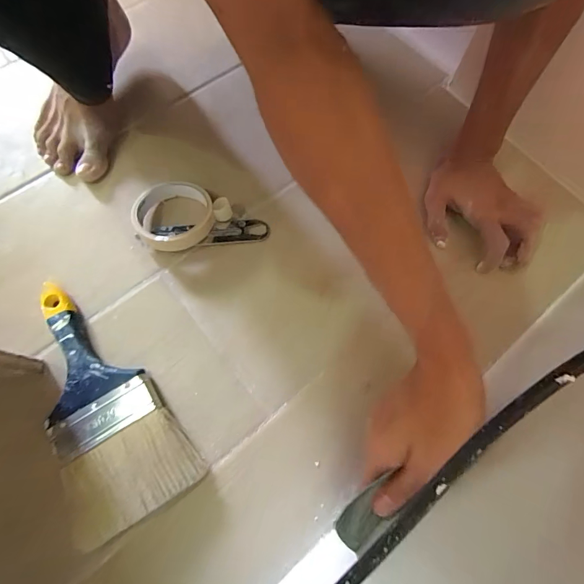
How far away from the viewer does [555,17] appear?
0.287 meters

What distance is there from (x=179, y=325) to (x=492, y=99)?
396 mm

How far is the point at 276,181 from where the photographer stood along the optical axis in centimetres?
43.7

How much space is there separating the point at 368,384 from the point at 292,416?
0.271ft

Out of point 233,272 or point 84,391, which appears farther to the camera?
point 233,272

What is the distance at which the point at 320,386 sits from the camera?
0.352 metres

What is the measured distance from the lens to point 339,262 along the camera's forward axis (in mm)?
395

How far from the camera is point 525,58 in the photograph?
1.022 ft

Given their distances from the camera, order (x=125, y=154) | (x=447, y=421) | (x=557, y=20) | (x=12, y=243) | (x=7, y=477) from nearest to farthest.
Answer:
(x=447, y=421)
(x=557, y=20)
(x=7, y=477)
(x=12, y=243)
(x=125, y=154)

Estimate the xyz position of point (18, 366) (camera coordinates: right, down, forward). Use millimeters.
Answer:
(-252, 69, 322)

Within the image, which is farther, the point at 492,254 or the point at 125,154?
the point at 125,154

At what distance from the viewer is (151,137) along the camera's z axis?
0.478 metres

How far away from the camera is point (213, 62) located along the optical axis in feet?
1.651

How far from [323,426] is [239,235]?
0.747 ft

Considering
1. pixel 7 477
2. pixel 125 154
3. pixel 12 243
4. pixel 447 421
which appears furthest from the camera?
pixel 125 154

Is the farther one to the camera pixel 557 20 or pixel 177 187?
pixel 177 187

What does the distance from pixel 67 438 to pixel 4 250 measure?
240 millimetres

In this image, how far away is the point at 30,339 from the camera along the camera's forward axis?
36.8 centimetres

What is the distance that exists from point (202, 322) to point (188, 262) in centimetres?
7.2

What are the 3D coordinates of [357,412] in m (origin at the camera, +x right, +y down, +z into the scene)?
(0.064, 0.119, 0.341)

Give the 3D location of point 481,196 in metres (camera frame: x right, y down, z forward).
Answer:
(0.209, -0.106, 0.383)

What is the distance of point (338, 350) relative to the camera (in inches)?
14.22

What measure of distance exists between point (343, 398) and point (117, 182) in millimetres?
372
